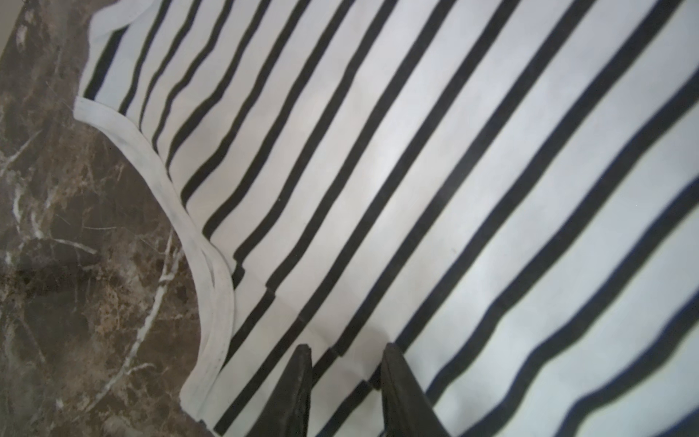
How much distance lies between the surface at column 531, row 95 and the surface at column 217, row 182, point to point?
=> distance from the surface at column 531, row 95 to the surface at column 217, row 182 is roughly 13.2 cm
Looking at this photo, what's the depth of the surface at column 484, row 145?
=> The camera sees the surface at column 484, row 145 at a depth of 8.5 cm.
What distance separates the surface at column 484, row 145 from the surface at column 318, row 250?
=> The surface at column 484, row 145 and the surface at column 318, row 250 are 7.3 cm apart.
